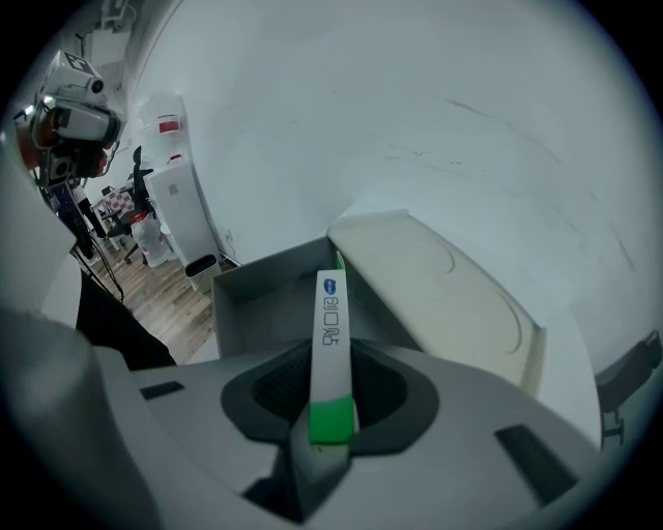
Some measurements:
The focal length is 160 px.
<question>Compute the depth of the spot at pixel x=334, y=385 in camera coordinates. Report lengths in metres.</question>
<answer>0.077</answer>
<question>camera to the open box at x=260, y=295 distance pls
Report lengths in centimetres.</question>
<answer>16.5</answer>
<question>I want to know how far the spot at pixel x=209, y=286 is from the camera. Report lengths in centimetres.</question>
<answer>89.5</answer>
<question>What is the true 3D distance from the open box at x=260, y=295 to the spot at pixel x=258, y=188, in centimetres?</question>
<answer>54.2</answer>
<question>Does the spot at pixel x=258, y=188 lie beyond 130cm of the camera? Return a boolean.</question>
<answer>False</answer>
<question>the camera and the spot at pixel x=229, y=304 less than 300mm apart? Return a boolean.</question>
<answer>True</answer>
